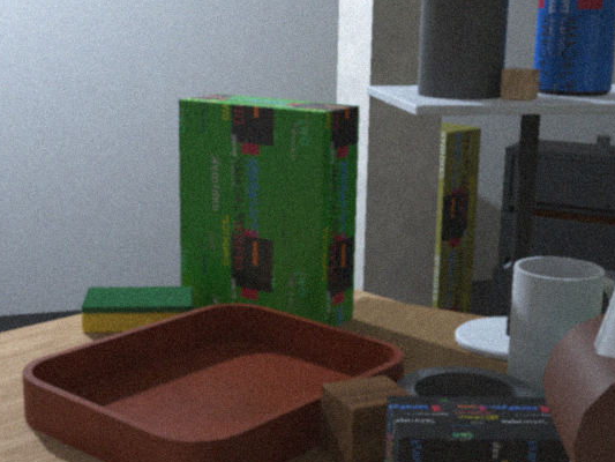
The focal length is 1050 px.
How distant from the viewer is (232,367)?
87.7 centimetres

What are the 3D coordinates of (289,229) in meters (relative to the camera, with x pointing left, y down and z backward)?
(0.017, -0.002, -0.963)

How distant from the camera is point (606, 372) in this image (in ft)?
1.338

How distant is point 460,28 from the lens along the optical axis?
0.845 metres

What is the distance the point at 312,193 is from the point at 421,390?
22.2cm

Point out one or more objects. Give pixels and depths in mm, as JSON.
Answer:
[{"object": "sponge", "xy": [132, 306], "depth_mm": 962}, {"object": "mug", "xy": [463, 43], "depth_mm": 847}]

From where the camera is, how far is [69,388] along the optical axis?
81.6 centimetres

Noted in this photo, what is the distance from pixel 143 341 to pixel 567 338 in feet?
1.580

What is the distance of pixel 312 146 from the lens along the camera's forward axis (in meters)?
0.933

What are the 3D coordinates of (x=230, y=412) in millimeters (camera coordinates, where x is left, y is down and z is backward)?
(58, 137, -785)

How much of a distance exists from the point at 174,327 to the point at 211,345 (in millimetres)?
48

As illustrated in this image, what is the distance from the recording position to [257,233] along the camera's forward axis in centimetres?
98.3

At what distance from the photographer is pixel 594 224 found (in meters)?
2.408

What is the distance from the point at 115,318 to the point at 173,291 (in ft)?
0.235

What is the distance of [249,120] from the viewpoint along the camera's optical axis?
96.3 cm
